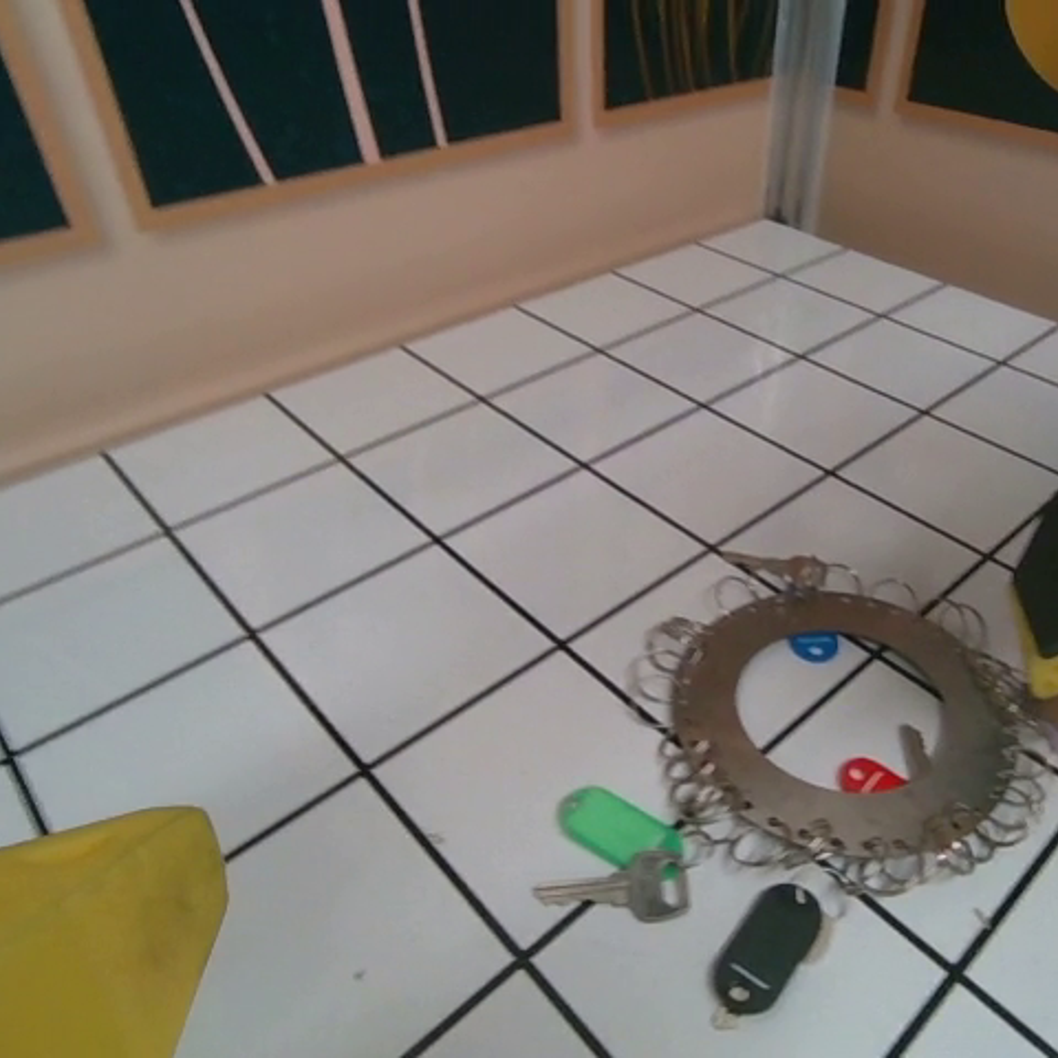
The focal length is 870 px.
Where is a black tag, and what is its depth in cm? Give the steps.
Location: (765, 951)
Edge pixels: (725, 1009), (807, 891)
Apparent size = sqrt((807 - 725)**2 + (1009 - 891)**2) = 144 px
True size ~ 4.8 cm
Depth = focal length * true size / apparent size = 870 * 4.8 / 144 = 29.0 cm
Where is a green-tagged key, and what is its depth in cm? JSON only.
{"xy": [611, 829], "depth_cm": 31.6}
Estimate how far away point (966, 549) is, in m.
0.449
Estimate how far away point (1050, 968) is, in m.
0.283
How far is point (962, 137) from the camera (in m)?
0.741
